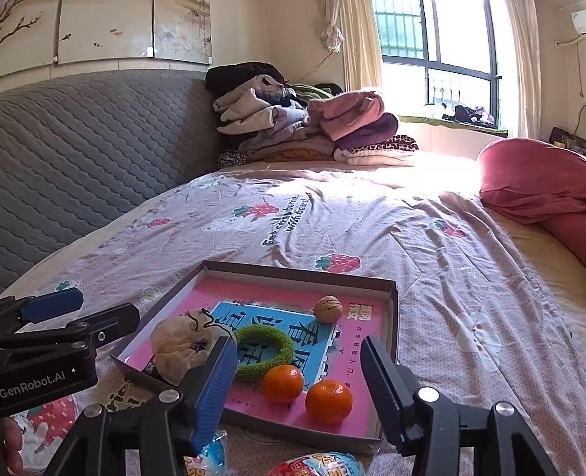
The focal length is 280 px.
Determine whether the spot at 331,353 is positioned at a distance of less than 200mm from the camera. no
Determine whether the spot at 275,73 is positioned at a distance of less than 800mm from the camera. no
Determine whether the spot at 138,297 is positioned at a distance of less than 900mm from the camera. yes
